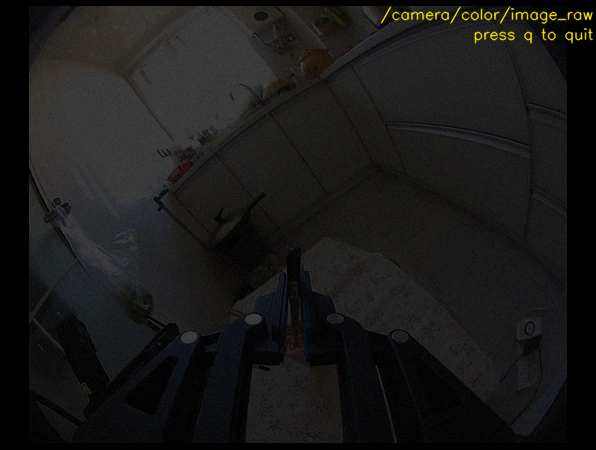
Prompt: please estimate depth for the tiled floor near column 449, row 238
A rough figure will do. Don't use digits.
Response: Sixty-seven centimetres.

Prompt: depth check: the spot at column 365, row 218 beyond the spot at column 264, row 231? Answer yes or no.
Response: No.

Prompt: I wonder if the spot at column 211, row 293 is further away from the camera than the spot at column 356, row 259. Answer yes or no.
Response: Yes.

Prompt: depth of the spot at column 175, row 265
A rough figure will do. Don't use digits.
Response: Eighty-nine centimetres.

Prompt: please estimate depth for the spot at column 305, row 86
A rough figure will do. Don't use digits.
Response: One hundred four centimetres.

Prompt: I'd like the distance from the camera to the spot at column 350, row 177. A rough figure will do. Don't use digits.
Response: One hundred thirty-nine centimetres.

